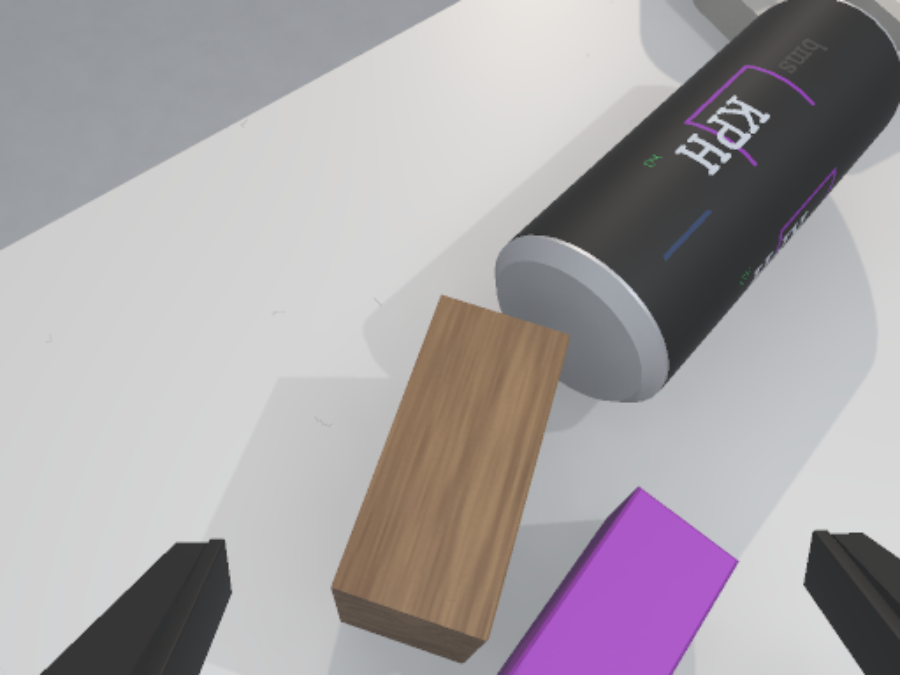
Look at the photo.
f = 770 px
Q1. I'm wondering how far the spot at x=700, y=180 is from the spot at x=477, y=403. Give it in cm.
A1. 7.9

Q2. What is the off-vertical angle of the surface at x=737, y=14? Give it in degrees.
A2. 0

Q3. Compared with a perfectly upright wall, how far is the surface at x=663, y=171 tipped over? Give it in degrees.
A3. 77

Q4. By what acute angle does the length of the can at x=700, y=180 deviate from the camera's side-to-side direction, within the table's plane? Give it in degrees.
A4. 48

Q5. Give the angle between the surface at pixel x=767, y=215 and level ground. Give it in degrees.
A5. 46

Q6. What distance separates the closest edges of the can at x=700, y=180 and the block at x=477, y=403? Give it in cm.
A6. 1.0

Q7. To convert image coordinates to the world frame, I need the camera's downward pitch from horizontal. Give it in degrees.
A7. 62

